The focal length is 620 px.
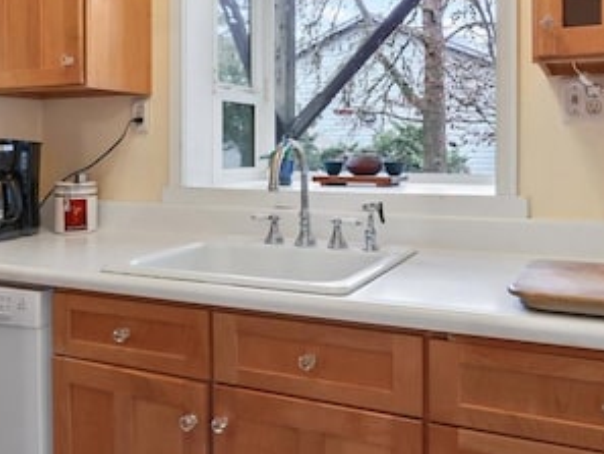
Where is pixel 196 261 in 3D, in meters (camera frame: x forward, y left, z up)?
(1.83, 0.30, -0.09)

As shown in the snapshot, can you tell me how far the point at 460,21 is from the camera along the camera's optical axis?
1.97m

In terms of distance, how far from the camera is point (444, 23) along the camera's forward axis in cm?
200

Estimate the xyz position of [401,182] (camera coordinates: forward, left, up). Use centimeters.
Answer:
(200, -33, 15)

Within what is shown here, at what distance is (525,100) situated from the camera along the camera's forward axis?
5.13ft

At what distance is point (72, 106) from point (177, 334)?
120cm

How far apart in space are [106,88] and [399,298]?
1.19 metres

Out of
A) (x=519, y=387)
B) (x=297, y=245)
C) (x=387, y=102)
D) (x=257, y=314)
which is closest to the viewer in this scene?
(x=519, y=387)

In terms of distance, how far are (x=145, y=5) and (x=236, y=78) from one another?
0.42 metres

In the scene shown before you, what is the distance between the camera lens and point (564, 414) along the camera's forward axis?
107cm

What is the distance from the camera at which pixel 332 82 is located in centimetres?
222

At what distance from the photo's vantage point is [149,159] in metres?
2.09

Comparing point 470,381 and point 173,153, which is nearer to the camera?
point 470,381

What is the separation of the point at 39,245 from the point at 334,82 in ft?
3.66

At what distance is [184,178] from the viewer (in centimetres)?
203

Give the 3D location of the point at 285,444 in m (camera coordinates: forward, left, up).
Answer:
(1.29, 0.03, -0.42)

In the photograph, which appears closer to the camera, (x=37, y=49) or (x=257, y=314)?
(x=257, y=314)

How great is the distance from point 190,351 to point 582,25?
1.08 meters

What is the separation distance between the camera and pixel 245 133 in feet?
7.52

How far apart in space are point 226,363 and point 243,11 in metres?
1.44

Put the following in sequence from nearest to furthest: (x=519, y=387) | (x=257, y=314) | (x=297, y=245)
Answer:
(x=519, y=387) → (x=257, y=314) → (x=297, y=245)

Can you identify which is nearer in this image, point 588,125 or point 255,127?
point 588,125

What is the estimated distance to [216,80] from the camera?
2.12 metres
